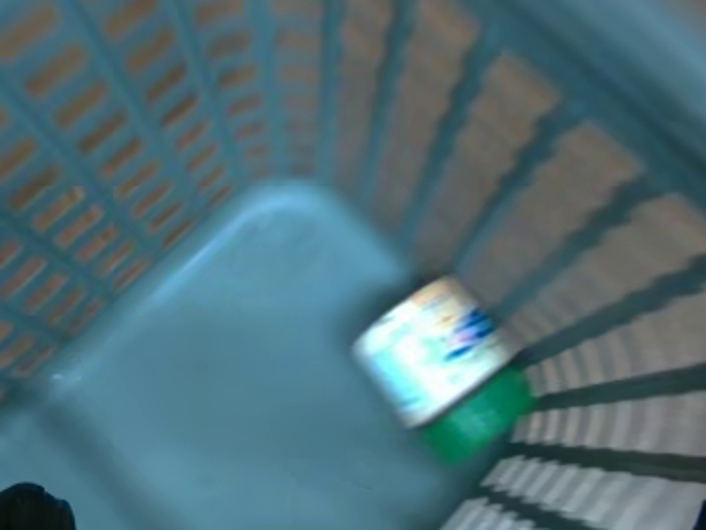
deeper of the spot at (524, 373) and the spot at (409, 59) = The spot at (524, 373).
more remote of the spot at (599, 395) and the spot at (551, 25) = The spot at (599, 395).
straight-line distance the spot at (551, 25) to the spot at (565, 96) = 0.9 inches.
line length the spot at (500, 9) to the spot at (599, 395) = 6.6 inches.
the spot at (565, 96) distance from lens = 8.6 inches.
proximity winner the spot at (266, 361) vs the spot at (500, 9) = The spot at (500, 9).
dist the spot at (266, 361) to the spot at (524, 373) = 6.1 inches.
